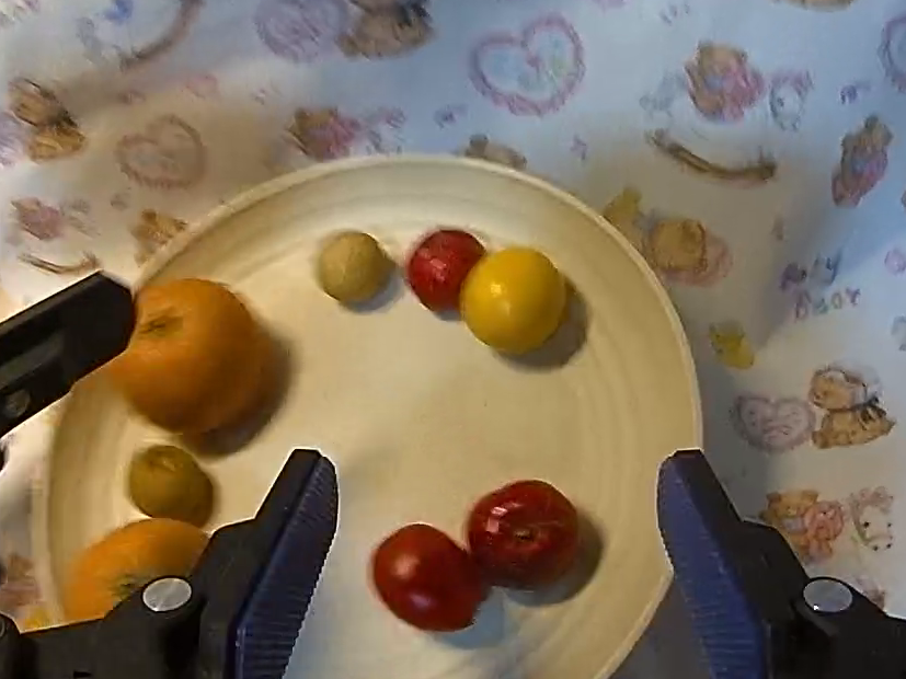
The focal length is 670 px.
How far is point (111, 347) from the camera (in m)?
0.13
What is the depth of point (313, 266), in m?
0.23
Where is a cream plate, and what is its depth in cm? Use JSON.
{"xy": [422, 417], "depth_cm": 18.9}
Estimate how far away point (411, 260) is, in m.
0.21
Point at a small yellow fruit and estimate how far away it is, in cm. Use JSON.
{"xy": [513, 294], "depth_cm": 18.3}
